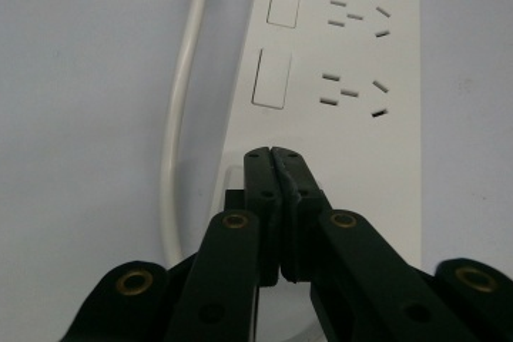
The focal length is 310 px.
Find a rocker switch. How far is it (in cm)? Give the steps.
Pixel: (271, 79)
Edge pixels: (257, 75), (286, 80)
Span in the image = sqrt((286 - 257)^2 + (80 - 75)^2) = 29 px
Physical span ≈ 1.3 cm
Depth = focal length * physical span / span in the image = 310 * 1.3 / 29 = 13.9 cm
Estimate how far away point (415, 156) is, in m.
0.131
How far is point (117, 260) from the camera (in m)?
0.132
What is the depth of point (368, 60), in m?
0.144
